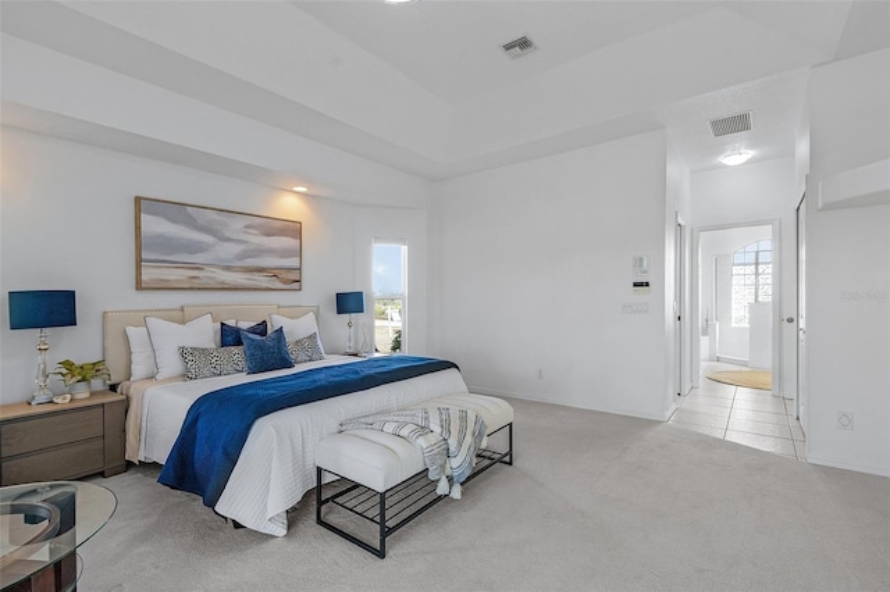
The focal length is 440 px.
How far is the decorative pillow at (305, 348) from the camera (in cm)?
419.1
